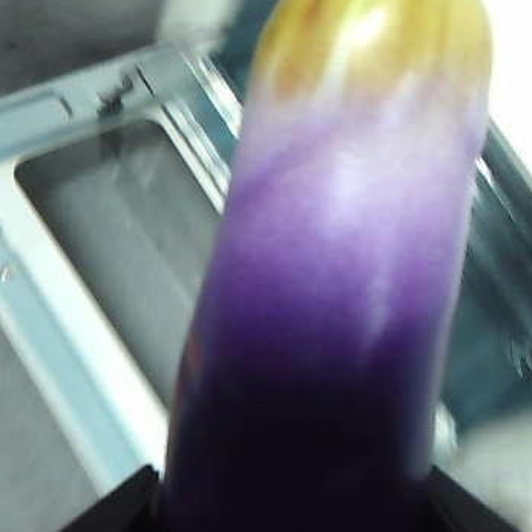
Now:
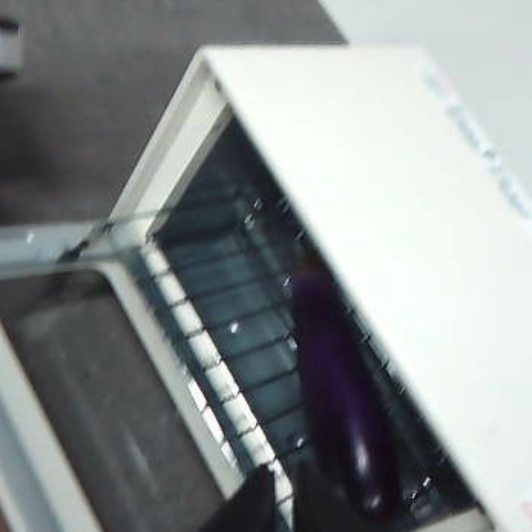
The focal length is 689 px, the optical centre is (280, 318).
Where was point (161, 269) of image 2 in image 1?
[228, 98]
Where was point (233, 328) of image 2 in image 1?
hidden
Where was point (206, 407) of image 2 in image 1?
hidden
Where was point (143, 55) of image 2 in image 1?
out of view
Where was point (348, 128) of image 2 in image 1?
out of view
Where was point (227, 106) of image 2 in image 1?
out of view
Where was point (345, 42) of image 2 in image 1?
out of view
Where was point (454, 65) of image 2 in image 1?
out of view
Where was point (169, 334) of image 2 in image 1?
hidden
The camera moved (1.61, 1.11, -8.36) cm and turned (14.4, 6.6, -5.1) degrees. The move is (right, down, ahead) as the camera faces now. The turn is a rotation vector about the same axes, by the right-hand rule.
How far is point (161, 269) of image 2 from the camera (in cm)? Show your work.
Match in image 1: (228, 98)
Lens distortion: small
Corrected for the turn = (228, 98) rotated by (-14.4, -6.6, 5.1) degrees = (163, 269)
Parallax in x = 163 − 161 = 2 px, too small to triangulate
Depth by eye ≈ 49.7 cm
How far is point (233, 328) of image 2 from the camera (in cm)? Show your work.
Match in image 1: hidden, so can't triangulate
Depth by eye ≈ 52.5 cm
